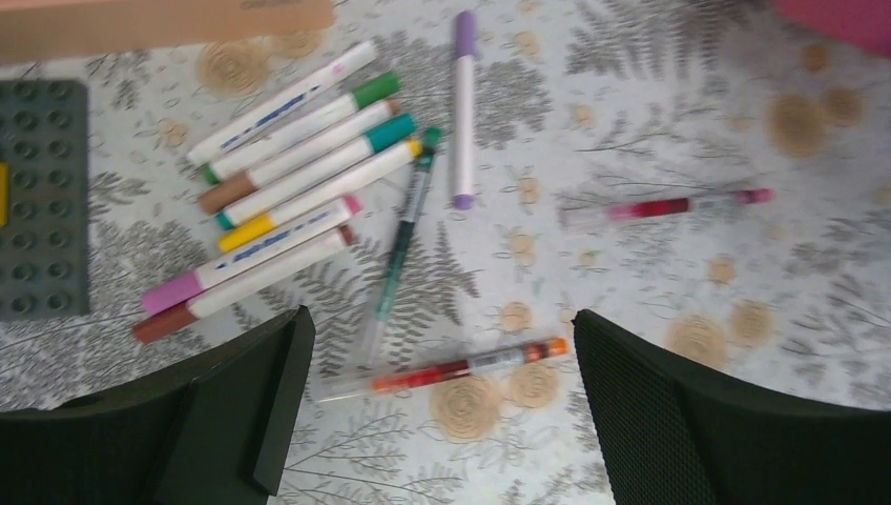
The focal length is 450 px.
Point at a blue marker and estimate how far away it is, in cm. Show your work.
Position in the image: (302, 92)
Edges: (191, 162), (373, 47)
Span in the image = sqrt((373 - 191)^2 + (162 - 47)^2) = 215 px
True span: about 12.1 cm
Distance from the camera = focal length * true span / span in the image = 450 * 12.1 / 215 = 25.3 cm
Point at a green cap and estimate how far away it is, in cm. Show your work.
Position in the image: (381, 86)
Edges: (355, 100), (397, 79)
Span in the image = sqrt((397 - 355)^2 + (100 - 79)^2) = 47 px
True span: about 2.8 cm
Distance from the camera = focal length * true span / span in the image = 450 * 2.8 / 47 = 26.8 cm
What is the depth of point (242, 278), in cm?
23.8
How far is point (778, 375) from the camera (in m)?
0.282
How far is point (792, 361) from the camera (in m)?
0.285
